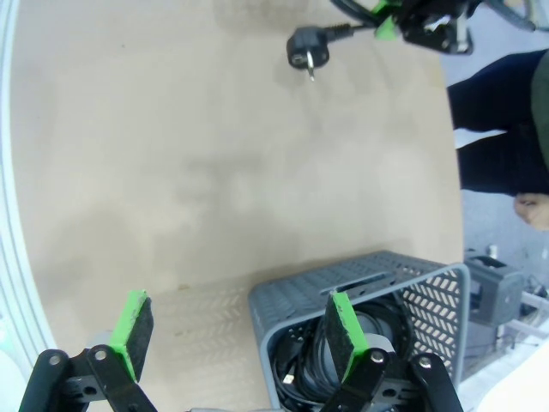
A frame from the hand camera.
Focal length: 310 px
**Could you check which is nearer to the camera, point 485,233 or point 407,287?
a) point 407,287
b) point 485,233**
a)

**Need the farther of point 405,20 and point 40,327 from the camera.
a) point 40,327
b) point 405,20**
a)

**If I'm looking through this camera, how far away is point 244,294?
a) 0.198 metres
b) 0.351 metres
c) 0.063 metres
d) 0.111 metres**
b)

**From the viewpoint of this shot, is point 229,142 under 0.8 metres away?
a) No
b) Yes**
b)

**Point 229,142 to point 407,287, how far?
a) 1.020 metres
b) 0.288 metres
c) 0.439 metres
d) 0.669 metres**
b)

**How much distance separates the camera from point 369,75?
a) 0.233 metres
b) 0.560 metres
c) 0.361 metres
d) 0.150 metres**
c)

